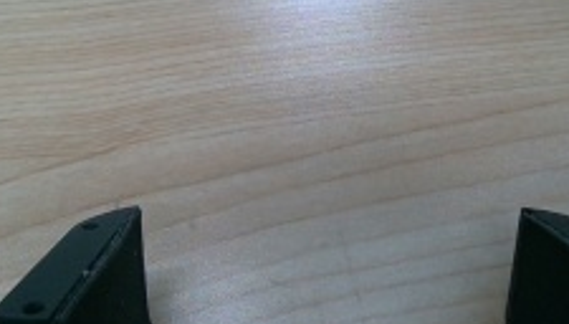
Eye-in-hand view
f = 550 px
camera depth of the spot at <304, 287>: 4.2 inches
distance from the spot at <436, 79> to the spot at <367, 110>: 0.8 inches
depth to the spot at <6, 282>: 4.2 inches
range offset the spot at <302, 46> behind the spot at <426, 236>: 1.2 inches
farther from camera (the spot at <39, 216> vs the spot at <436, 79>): the spot at <436, 79>
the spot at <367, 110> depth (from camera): 5.2 inches
